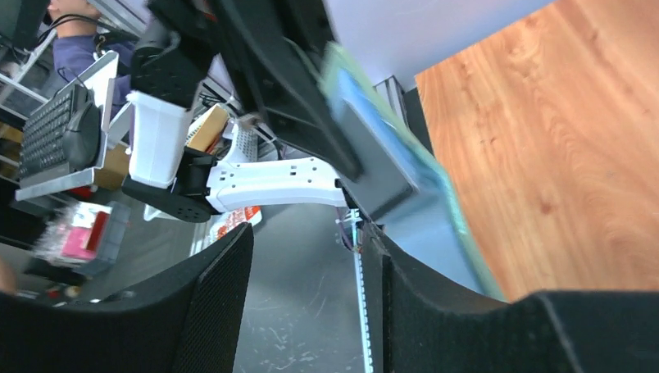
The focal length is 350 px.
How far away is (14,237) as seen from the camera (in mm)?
3238

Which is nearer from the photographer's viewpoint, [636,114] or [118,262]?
[636,114]

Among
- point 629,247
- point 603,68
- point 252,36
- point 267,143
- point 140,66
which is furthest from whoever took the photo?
point 267,143

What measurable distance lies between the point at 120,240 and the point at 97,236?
19.1cm

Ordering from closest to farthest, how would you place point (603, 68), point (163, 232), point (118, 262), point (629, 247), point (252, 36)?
1. point (252, 36)
2. point (629, 247)
3. point (603, 68)
4. point (163, 232)
5. point (118, 262)

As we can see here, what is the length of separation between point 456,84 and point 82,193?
4397mm

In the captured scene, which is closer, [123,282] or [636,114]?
[636,114]

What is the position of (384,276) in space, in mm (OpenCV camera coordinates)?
(15, 24, 94)

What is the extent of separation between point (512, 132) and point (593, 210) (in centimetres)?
15.2

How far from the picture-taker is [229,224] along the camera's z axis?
79.9 centimetres

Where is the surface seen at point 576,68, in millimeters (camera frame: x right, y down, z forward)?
(344, -164, 493)

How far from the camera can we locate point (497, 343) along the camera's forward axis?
1.65 inches

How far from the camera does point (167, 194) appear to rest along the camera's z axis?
1.499ft

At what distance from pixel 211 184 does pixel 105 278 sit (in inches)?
128.98

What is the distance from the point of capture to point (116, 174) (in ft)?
12.149

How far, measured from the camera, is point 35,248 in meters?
3.185

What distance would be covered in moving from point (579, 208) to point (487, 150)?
0.144m

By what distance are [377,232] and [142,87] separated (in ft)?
0.922

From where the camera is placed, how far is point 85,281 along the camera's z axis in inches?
130.17

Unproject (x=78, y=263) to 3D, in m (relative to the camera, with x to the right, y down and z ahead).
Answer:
(-2.226, 0.682, 3.050)

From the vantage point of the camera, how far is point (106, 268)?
3.145 meters

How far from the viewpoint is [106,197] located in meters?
3.806

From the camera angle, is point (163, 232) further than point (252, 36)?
Yes
